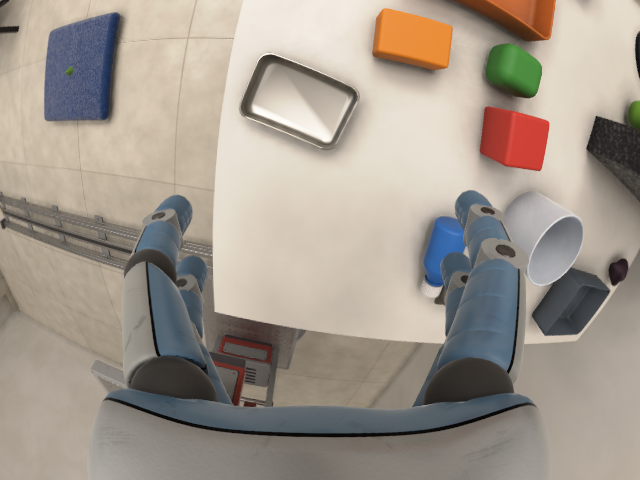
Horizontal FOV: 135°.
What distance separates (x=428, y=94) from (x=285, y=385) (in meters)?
1.99

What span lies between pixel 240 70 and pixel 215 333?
1.09m

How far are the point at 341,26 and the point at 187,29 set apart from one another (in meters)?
0.93

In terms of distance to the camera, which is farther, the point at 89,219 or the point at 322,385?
the point at 322,385

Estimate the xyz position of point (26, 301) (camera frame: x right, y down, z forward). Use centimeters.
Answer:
(-300.2, 62.9, 154.8)

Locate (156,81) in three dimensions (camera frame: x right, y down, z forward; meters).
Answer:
(-0.632, -0.613, 0.792)

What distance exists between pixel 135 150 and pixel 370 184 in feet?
3.68

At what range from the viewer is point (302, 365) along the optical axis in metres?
1.62

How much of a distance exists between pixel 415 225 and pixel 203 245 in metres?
1.08

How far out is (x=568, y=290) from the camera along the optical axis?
28.5cm

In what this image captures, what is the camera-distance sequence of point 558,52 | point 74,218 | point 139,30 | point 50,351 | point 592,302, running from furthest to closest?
1. point 50,351
2. point 74,218
3. point 139,30
4. point 592,302
5. point 558,52

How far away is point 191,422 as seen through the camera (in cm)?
3.0

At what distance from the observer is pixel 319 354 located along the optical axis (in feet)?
5.09

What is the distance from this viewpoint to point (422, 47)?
16.3 cm

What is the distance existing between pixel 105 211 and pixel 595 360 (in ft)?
6.65

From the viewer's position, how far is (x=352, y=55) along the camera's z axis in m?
0.19

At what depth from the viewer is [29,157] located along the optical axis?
87.9 centimetres

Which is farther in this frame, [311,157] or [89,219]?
[89,219]

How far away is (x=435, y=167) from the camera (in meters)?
0.24

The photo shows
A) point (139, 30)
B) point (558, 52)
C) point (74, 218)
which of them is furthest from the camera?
point (74, 218)

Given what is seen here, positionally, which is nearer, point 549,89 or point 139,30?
point 549,89

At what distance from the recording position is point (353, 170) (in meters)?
0.25

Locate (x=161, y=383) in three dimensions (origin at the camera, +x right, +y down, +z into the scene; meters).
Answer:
(-0.029, 0.026, 0.039)
